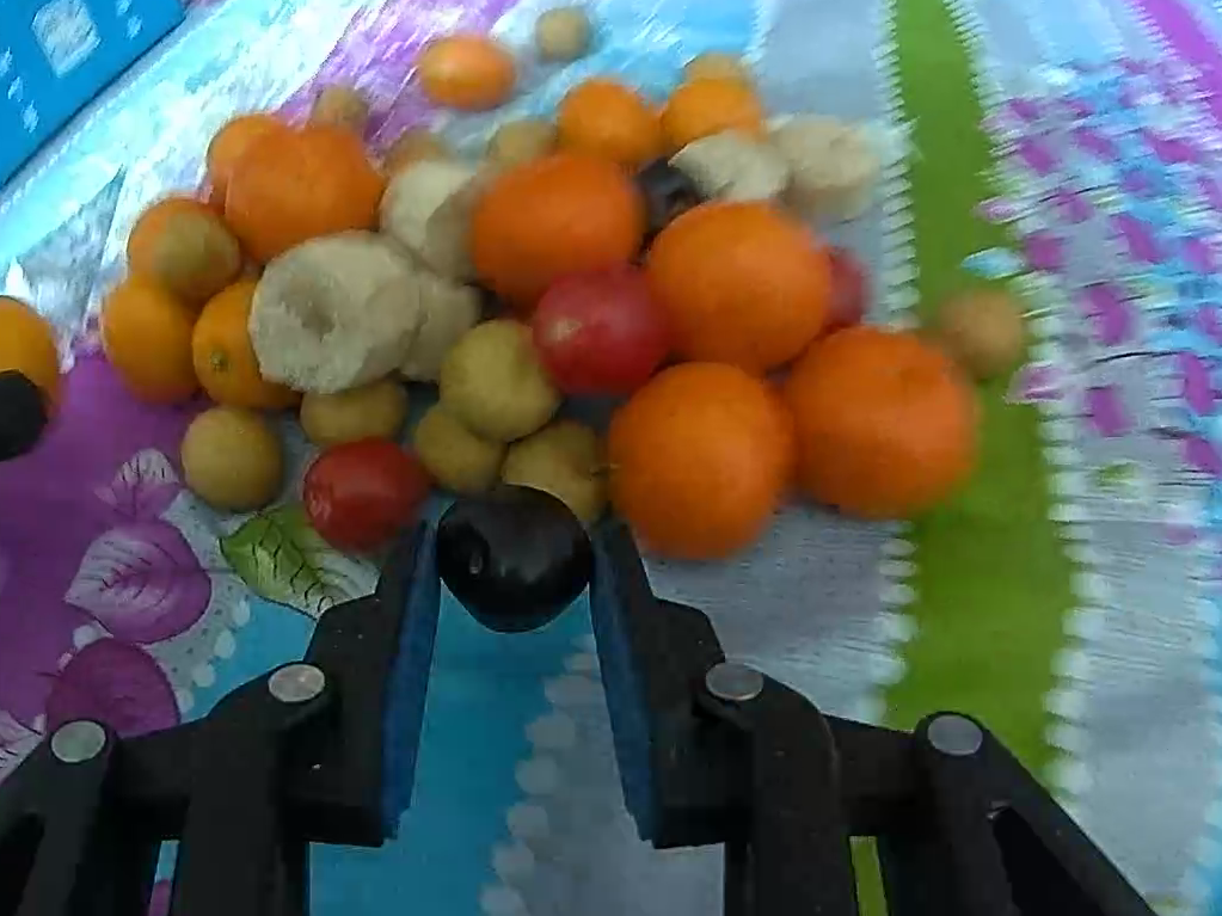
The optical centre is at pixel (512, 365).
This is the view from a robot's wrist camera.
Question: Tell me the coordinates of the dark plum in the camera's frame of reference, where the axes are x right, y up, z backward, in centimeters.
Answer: (0.1, -3.1, -10.9)

